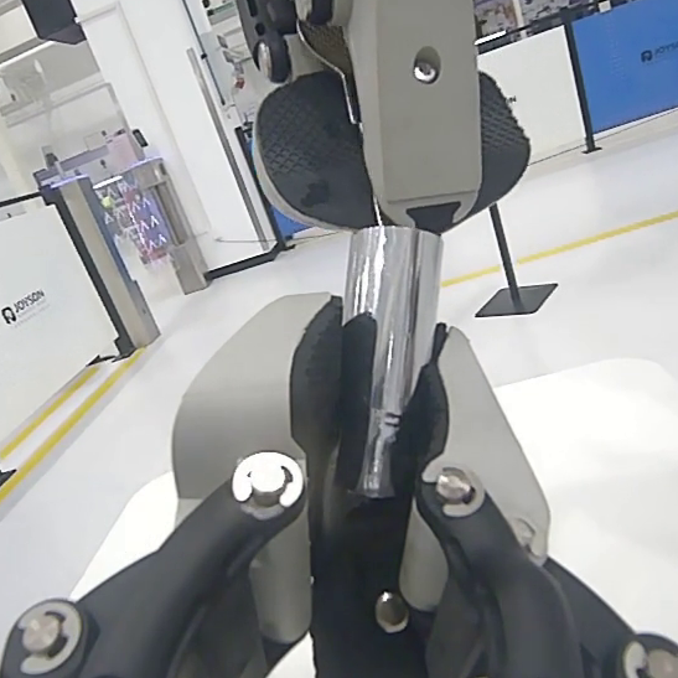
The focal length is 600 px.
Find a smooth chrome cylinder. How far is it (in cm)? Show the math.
Pixel: (393, 267)
Edge pixels: (372, 496), (397, 227)
Span in pixels = √((397 − 372)² + (496 − 227)²) = 270 px
Real span ≈ 5.0 cm
Depth = focal length × real span / span in pixels = 600 × 5.0 / 270 = 11.1 cm
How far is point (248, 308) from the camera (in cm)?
404.2
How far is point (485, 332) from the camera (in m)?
2.405
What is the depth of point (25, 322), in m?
3.131
